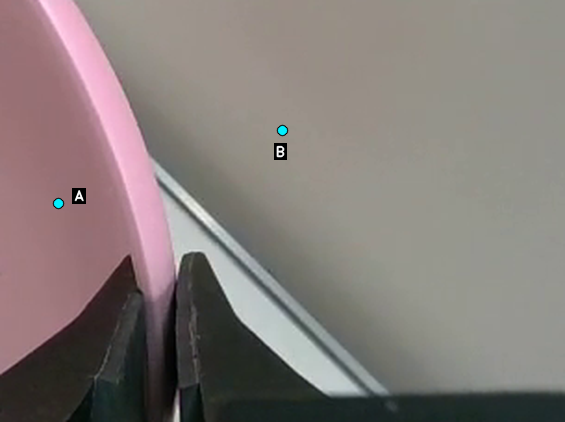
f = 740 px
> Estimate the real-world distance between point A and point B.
40.9 cm.
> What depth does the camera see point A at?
17.1 cm.
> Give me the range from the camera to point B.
57.2 cm.
